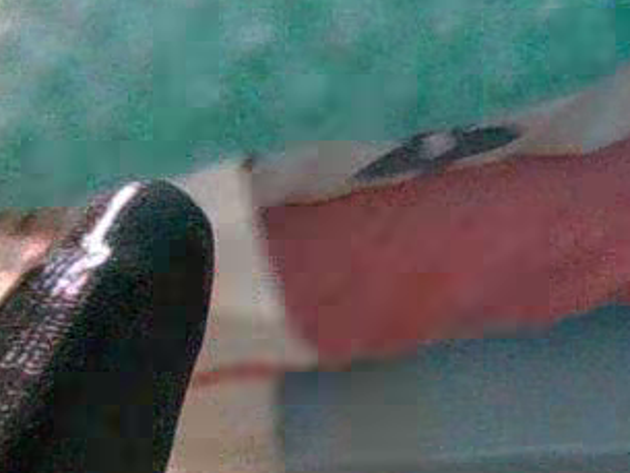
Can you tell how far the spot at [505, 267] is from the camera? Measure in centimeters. 24.5
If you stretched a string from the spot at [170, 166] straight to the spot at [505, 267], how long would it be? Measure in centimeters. 10.3
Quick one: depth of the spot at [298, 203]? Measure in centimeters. 22.5
